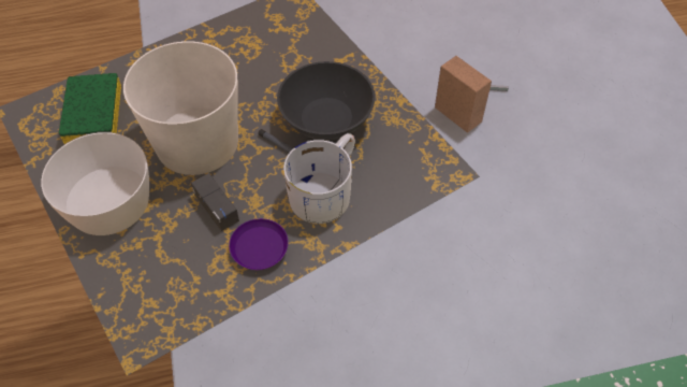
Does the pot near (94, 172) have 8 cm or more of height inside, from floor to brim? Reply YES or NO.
NO
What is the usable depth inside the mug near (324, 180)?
approx. 6 cm
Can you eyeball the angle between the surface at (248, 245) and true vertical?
approx. 90 degrees
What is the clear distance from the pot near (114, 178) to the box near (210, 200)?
approx. 5 cm
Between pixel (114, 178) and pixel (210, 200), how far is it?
approx. 14 cm
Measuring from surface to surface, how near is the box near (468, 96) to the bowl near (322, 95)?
approx. 8 cm
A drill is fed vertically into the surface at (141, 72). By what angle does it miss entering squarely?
approx. 84 degrees
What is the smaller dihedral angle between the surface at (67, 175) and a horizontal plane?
approx. 78 degrees
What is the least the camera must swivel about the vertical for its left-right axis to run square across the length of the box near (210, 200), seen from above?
approx. 36 degrees
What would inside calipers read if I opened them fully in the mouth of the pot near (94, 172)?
approx. 11 cm
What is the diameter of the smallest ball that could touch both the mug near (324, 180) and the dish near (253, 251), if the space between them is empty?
approx. 3 cm
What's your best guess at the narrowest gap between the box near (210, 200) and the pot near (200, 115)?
approx. 2 cm
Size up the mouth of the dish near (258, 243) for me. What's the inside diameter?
approx. 7 cm
